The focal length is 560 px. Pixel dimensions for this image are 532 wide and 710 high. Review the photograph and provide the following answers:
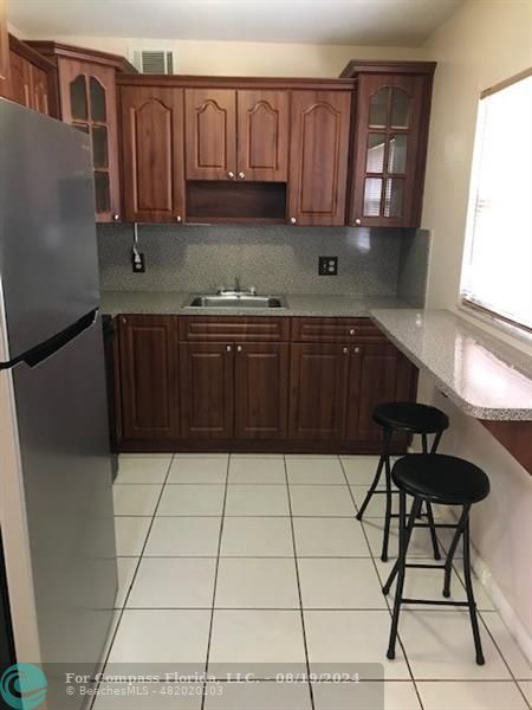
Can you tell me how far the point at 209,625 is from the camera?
6.79ft

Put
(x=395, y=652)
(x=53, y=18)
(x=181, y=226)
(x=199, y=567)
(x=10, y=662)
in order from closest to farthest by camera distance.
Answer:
1. (x=10, y=662)
2. (x=395, y=652)
3. (x=199, y=567)
4. (x=53, y=18)
5. (x=181, y=226)

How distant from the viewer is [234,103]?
126 inches

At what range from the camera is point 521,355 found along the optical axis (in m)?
2.09

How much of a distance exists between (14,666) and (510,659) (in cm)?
161

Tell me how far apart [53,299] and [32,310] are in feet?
0.48

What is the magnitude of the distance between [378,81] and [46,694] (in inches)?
126

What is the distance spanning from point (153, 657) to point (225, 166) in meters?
2.55

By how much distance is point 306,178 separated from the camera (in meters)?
3.32

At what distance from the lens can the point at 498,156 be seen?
7.84 ft

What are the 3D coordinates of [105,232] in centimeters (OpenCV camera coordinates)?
(-107, -81, 371)

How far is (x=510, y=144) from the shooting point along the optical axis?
2277mm

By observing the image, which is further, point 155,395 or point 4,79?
point 155,395

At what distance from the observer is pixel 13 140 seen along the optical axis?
118 cm

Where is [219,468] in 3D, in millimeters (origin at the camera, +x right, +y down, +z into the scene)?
(-276, 667, 3303)

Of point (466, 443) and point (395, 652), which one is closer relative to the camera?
point (395, 652)

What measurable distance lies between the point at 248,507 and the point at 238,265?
167 cm

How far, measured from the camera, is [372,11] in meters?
2.85

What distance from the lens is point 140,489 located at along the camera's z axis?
3.04 metres

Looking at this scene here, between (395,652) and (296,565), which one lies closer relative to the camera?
(395,652)

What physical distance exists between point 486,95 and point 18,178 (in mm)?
2099

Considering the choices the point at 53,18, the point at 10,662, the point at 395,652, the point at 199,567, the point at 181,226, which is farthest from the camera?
the point at 181,226

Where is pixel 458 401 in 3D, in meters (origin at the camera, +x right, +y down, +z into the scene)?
(0.55, 0.13, 1.59)
